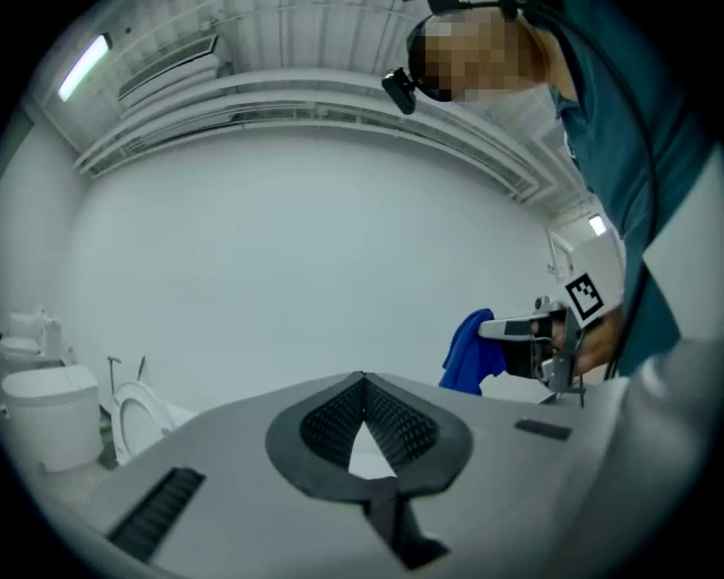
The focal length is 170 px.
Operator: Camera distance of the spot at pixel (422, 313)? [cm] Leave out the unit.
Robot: 95.1
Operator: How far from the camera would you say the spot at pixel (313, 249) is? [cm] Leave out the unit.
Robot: 92.2
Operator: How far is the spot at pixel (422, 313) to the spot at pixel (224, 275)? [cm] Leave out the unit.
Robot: 114.8
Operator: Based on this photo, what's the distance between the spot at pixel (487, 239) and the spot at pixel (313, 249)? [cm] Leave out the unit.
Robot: 132.2
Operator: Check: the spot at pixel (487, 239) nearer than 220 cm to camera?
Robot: yes
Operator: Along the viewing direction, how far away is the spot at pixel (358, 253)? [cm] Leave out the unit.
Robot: 95.9
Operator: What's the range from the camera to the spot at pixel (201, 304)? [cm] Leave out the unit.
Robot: 74.9
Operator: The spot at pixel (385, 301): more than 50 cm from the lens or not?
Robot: yes
